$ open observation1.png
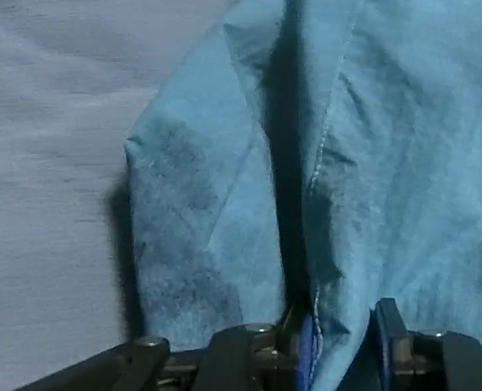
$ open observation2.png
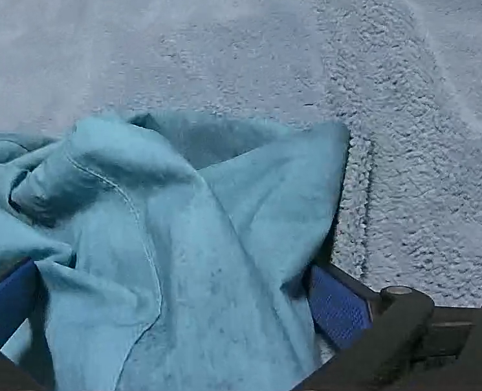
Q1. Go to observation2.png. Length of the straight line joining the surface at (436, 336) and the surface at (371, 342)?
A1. approx. 0.017 metres

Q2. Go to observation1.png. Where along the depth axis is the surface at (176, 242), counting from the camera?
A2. approx. 0.148 metres

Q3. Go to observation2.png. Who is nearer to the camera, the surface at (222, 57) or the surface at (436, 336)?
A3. the surface at (436, 336)

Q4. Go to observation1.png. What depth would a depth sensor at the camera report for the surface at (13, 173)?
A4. approx. 0.174 metres

